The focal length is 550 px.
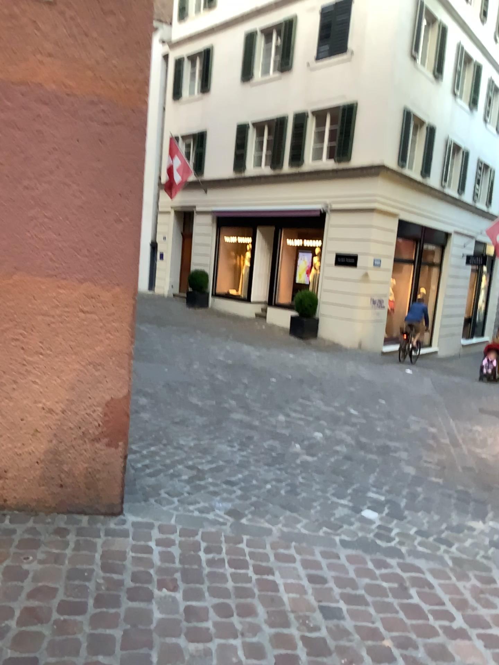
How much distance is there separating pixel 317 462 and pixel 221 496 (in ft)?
3.42

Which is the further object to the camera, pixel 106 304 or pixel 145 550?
pixel 106 304

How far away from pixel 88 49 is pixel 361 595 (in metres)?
2.47

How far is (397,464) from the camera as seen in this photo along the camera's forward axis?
13.1 feet

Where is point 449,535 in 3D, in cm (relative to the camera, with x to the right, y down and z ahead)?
(102, 107, 281)

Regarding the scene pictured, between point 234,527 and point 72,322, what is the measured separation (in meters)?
1.20

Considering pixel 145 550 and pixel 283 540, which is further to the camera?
pixel 283 540

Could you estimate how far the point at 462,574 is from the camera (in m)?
2.43

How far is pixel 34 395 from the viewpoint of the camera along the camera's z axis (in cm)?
241

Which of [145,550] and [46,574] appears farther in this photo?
[145,550]

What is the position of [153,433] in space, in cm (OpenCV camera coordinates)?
(-69, 78, 400)

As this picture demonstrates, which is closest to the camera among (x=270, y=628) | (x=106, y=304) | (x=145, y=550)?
(x=270, y=628)

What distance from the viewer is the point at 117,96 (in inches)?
92.0

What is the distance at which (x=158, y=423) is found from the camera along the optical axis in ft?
14.2

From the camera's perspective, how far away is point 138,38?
7.58 feet

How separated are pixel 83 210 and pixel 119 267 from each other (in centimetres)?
28

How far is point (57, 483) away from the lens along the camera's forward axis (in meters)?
2.49

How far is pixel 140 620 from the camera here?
186 centimetres

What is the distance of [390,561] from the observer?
2.46 metres

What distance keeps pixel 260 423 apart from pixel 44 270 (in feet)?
9.18

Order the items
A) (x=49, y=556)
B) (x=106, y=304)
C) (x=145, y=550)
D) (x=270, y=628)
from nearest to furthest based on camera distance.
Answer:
(x=270, y=628) < (x=49, y=556) < (x=145, y=550) < (x=106, y=304)

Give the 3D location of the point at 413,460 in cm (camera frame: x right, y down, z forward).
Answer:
(125, 102, 421)

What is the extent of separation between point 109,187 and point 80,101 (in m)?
0.36
